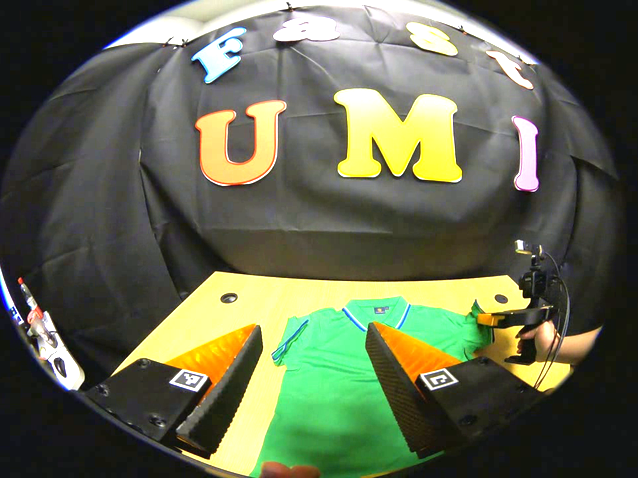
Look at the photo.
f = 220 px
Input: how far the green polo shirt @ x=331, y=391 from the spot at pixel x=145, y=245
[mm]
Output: 754
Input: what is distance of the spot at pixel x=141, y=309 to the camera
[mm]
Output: 541
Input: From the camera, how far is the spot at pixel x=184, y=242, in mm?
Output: 666
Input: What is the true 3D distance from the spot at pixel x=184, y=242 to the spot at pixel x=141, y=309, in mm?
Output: 353
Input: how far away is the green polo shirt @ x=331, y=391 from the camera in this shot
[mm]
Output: 271
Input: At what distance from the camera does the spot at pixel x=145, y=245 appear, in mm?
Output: 568
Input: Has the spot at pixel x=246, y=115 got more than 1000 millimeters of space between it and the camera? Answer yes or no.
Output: no
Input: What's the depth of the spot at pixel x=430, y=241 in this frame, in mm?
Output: 545
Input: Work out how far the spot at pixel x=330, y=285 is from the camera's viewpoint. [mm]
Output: 608
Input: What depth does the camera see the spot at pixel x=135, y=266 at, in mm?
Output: 532
